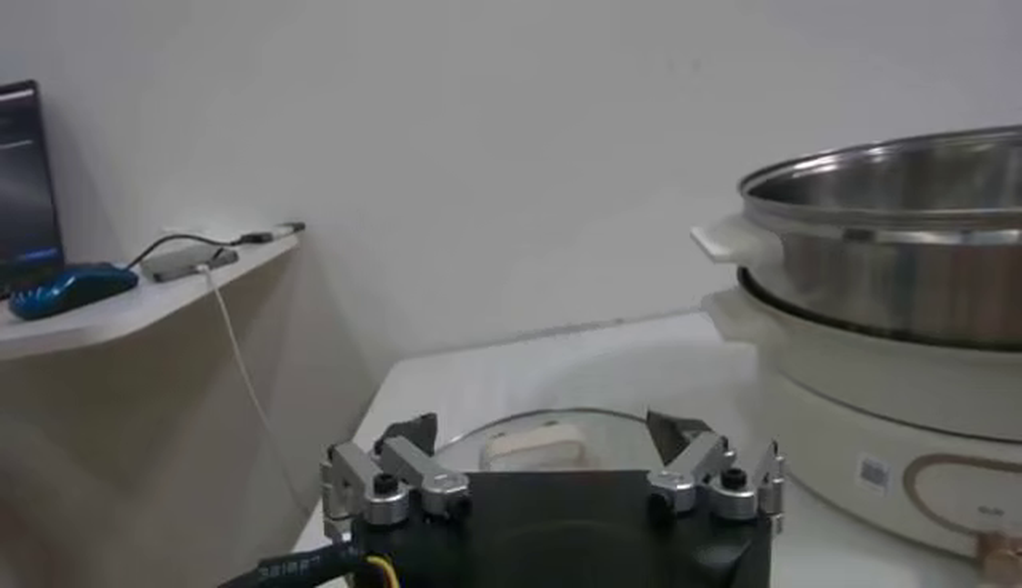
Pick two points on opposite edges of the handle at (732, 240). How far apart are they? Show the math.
Real span ≈ 6.1 cm
Opposite edges: (695, 240), (780, 240)
Span in the image = 780 - 695 = 85 px
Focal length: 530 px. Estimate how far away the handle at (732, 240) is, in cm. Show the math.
Depth = focal length * real span / span in the image = 530 * 6.1 / 85 = 38.0 cm
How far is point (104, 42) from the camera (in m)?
0.67
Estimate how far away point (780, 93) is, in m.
0.65
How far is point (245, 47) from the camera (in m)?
0.67
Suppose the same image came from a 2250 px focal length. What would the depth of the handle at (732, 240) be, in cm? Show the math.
Depth = focal length * real span / span in the image = 2250 * 6.1 / 85 = 161.5 cm
